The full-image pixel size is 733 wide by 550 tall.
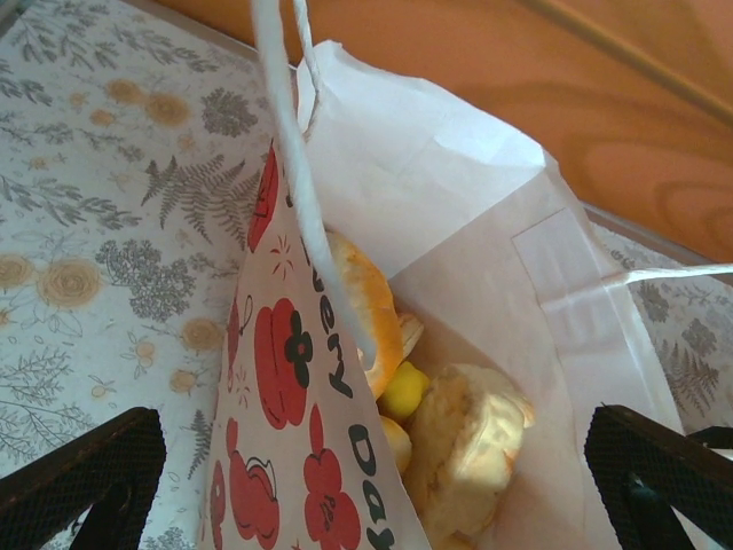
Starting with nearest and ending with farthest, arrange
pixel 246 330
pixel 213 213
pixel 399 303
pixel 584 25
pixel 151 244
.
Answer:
pixel 246 330
pixel 399 303
pixel 151 244
pixel 213 213
pixel 584 25

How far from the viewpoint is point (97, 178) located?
0.39 m

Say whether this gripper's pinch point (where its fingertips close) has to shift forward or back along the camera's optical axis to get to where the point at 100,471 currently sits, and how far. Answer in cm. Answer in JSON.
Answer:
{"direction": "back", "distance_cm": 2.1}

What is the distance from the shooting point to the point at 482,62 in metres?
0.51

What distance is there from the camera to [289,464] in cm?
19.6

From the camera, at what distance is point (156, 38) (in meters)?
0.47

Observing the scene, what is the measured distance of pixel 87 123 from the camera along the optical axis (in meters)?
0.40

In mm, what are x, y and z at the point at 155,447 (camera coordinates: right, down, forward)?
(-44, 36, 93)

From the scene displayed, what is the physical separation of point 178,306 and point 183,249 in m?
0.05

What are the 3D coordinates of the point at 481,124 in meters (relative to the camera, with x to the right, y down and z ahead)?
(0.052, -0.068, 0.202)

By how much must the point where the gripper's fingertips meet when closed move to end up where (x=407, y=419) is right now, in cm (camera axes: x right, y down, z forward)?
(2.2, 5.3, 16.6)

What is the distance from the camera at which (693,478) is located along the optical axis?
2.56 inches

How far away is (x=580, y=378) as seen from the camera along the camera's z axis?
8.50 inches

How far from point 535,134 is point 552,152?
4.3 centimetres

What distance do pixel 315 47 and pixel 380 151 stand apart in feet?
0.22

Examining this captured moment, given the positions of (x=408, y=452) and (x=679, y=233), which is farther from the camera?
(x=679, y=233)

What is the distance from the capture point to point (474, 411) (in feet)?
0.71

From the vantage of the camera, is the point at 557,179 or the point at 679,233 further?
the point at 679,233

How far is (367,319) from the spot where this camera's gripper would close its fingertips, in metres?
0.14

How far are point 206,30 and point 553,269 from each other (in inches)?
19.09

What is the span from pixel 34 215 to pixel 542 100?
541mm

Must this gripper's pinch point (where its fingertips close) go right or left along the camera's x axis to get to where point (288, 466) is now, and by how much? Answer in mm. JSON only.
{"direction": "left", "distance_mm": 37}

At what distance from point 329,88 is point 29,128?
1.089 ft

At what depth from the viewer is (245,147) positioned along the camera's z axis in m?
0.46

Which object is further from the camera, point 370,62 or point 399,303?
point 370,62

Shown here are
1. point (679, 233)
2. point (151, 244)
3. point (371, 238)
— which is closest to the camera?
point (371, 238)

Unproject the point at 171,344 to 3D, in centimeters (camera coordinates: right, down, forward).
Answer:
(-15.7, 5.7, 35.8)
